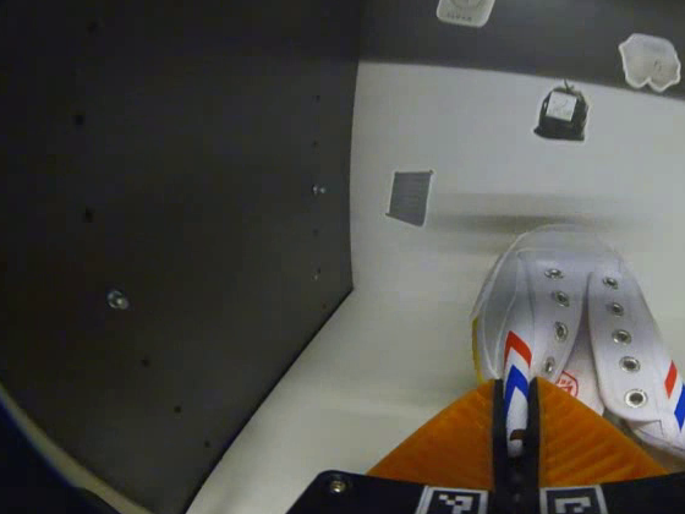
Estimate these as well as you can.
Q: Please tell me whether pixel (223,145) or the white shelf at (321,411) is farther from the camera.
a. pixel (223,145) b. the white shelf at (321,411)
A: b.
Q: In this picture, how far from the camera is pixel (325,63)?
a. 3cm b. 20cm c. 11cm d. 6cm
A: b.
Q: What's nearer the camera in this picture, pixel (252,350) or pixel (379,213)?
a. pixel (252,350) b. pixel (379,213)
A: a.
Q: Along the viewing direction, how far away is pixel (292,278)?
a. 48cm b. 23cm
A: b.
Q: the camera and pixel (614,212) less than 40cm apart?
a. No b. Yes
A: b.
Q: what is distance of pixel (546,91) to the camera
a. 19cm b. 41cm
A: a.
